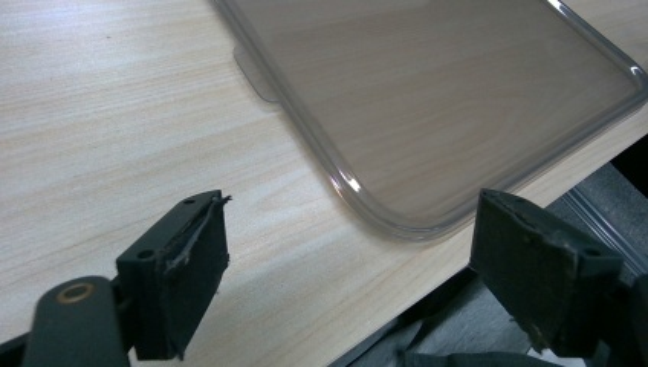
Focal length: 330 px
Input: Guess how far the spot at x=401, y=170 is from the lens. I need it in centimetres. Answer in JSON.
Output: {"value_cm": 18.3}
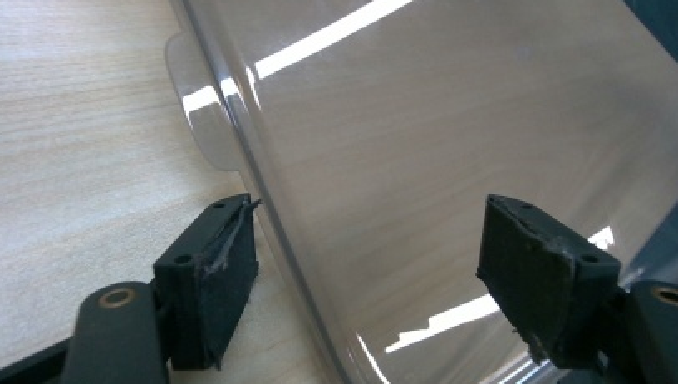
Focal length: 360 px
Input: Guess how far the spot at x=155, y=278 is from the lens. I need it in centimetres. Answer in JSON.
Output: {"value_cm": 6.1}
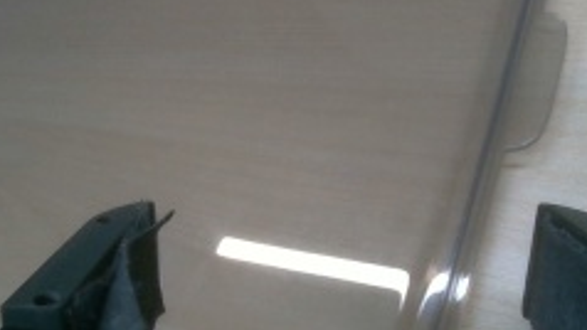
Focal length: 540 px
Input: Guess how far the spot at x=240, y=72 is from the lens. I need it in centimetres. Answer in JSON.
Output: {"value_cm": 19.9}
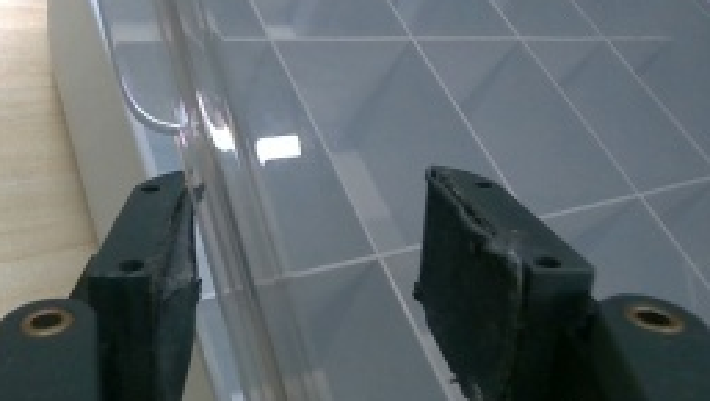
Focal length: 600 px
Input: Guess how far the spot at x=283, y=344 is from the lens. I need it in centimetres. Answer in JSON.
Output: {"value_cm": 8.5}
